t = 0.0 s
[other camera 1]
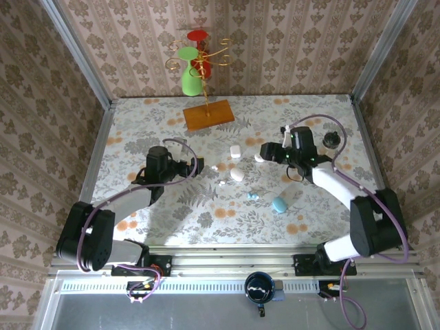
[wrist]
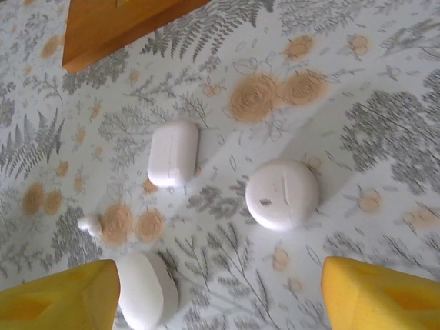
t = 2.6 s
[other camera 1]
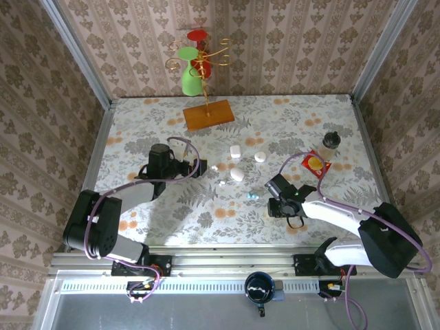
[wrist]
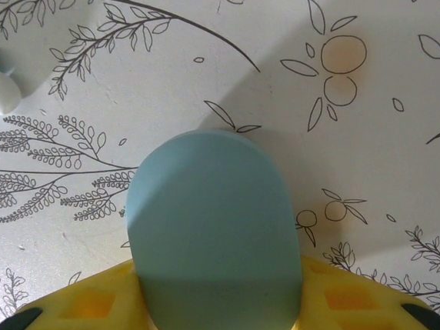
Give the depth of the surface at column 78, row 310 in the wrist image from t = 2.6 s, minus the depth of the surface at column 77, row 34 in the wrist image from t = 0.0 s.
-31.5 centimetres
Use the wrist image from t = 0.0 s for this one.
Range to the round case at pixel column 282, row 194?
19.6 centimetres
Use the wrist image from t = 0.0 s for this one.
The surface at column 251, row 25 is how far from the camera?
27.6 centimetres
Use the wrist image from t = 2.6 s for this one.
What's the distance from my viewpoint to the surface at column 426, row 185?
9.0 centimetres
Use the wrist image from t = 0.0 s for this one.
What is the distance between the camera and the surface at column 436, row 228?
17.1 centimetres
